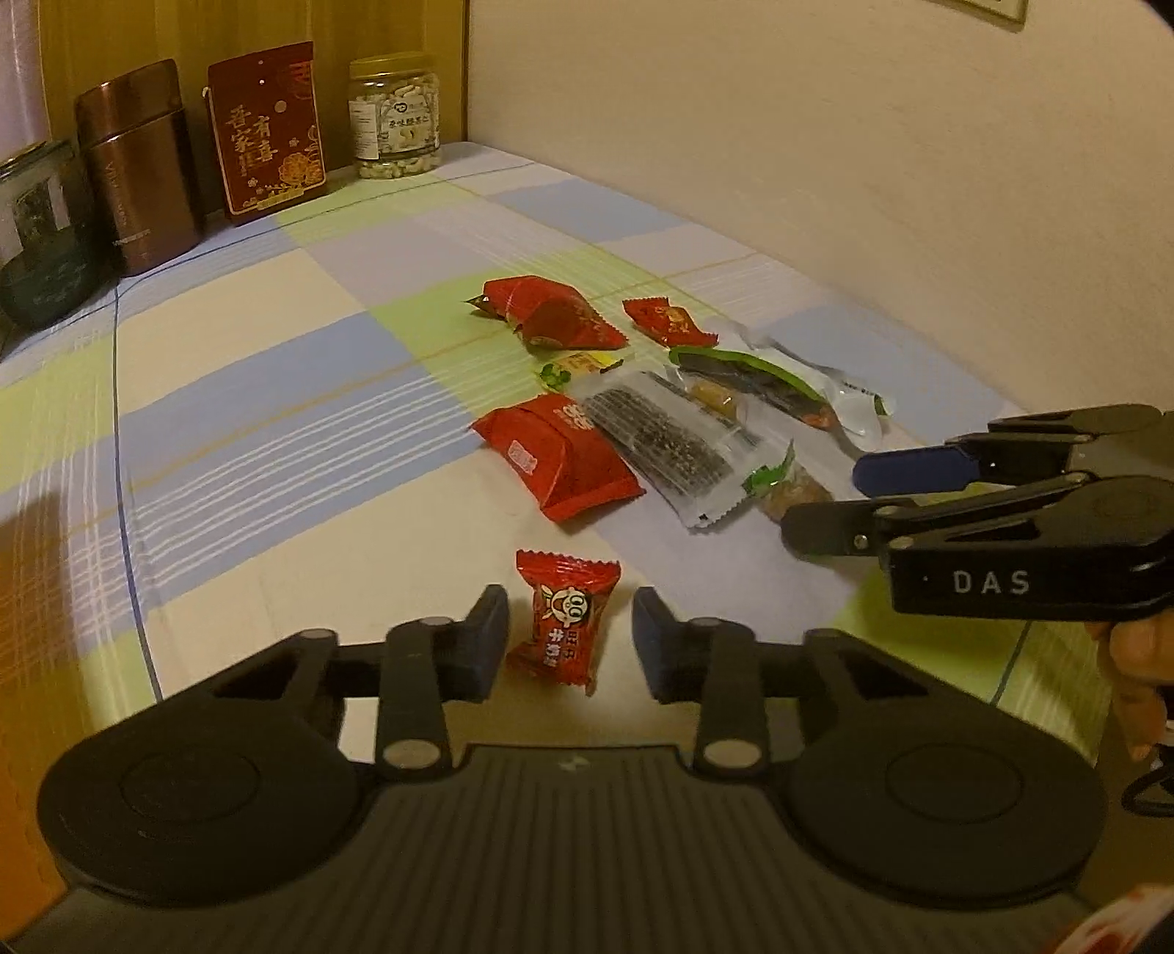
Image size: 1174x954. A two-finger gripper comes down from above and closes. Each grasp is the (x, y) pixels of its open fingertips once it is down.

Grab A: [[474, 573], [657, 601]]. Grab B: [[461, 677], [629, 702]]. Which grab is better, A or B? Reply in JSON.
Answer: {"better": "A", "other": "slips"}

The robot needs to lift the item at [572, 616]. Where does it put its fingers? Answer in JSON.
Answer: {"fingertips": [[482, 615], [630, 647]]}

